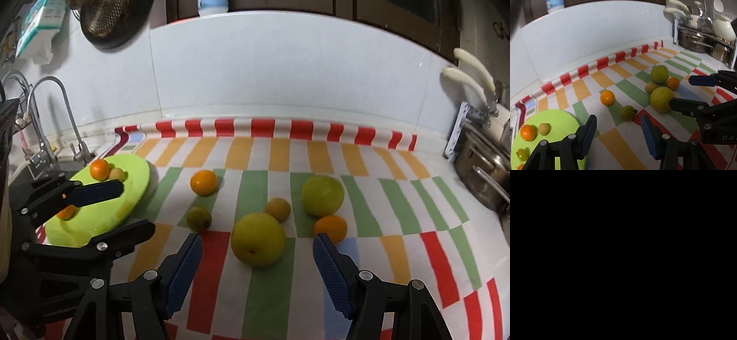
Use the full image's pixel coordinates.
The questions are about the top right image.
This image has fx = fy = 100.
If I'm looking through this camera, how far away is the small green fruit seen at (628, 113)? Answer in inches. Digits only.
7.2
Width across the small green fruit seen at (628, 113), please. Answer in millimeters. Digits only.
29
